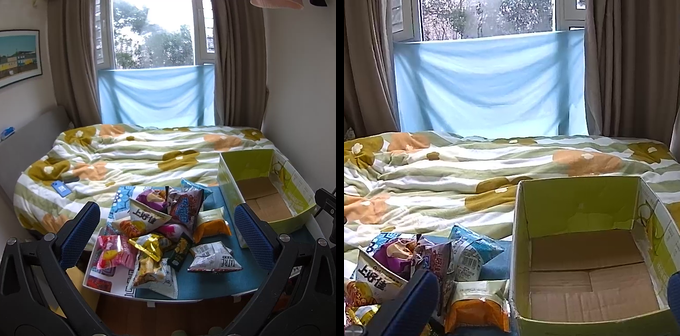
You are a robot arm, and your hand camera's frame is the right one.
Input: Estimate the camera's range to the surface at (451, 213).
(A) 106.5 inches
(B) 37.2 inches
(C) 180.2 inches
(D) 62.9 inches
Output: (B) 37.2 inches
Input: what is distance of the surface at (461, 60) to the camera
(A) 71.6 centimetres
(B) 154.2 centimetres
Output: (B) 154.2 centimetres
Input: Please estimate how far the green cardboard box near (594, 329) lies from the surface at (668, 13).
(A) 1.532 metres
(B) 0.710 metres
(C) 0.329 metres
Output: (A) 1.532 metres
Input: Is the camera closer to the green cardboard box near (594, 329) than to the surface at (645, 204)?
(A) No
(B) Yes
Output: (B) Yes
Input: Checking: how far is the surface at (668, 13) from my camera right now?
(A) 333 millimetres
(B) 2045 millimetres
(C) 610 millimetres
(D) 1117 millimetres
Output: (D) 1117 millimetres
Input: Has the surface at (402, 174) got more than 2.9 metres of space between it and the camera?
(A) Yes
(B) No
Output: (B) No
